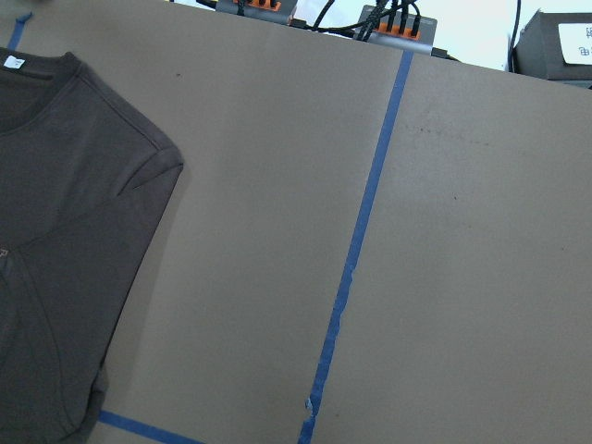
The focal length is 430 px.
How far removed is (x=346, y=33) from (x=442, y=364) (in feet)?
1.236

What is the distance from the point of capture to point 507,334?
14.28 inches

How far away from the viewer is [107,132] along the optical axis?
0.421m

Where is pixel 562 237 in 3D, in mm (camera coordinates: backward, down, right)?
(-377, 15, 235)

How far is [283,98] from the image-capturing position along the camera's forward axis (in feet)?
1.375

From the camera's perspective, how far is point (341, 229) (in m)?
0.389

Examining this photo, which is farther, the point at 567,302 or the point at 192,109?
the point at 192,109

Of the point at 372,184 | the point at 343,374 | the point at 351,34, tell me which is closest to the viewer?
the point at 343,374

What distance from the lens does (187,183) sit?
407 millimetres

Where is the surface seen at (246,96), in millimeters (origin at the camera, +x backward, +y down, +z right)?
(-422, -122, -50)

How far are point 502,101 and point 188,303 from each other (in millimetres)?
349

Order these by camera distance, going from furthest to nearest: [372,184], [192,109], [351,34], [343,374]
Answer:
[351,34] → [192,109] → [372,184] → [343,374]

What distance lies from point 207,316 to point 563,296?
309mm

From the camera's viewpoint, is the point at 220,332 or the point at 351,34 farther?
the point at 351,34

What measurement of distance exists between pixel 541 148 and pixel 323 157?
0.201 metres

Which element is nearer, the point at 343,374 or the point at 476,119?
the point at 343,374

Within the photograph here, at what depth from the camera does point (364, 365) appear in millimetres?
363

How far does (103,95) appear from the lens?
43.0 cm

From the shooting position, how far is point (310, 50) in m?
0.428

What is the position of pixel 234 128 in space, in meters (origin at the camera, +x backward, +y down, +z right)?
(-0.416, -0.090, -0.061)

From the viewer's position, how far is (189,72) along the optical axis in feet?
1.414

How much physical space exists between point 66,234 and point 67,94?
14.4cm
